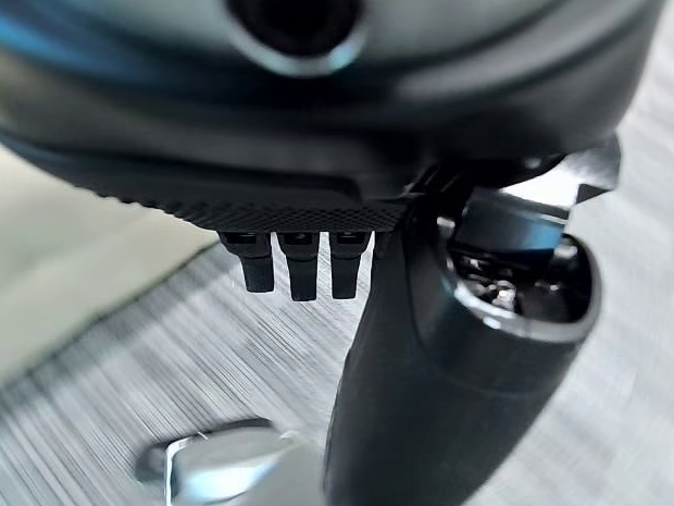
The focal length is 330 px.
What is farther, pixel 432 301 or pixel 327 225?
pixel 327 225

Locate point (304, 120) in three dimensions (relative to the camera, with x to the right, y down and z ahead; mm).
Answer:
(-5, -23, 58)

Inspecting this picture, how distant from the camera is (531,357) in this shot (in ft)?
0.199

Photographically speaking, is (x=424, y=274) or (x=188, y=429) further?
(x=188, y=429)

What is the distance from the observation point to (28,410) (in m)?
0.566

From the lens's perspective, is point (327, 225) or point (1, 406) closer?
point (327, 225)

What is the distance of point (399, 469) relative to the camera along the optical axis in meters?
0.081

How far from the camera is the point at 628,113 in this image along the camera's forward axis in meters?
0.942

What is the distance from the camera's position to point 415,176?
0.066 meters

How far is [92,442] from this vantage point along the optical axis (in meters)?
0.557

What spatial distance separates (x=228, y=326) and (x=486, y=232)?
0.650m

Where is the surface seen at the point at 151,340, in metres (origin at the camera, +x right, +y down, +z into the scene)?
(-0.350, 0.165, 0.632)

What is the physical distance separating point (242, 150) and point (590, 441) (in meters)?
0.822

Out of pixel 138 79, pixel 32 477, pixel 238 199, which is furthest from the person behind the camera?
pixel 32 477

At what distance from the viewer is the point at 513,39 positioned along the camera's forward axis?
50mm

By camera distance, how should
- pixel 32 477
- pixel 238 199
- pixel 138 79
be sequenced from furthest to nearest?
pixel 32 477
pixel 238 199
pixel 138 79

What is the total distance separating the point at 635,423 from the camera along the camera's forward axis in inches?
24.11

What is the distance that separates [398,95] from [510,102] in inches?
0.74

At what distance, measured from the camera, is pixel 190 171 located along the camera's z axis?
67 millimetres

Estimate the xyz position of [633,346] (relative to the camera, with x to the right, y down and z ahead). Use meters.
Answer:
(0.642, 0.203, 0.681)

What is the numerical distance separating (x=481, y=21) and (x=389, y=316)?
56mm

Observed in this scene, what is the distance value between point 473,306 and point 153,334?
2.303ft

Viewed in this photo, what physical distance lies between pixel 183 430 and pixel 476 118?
2.220 ft
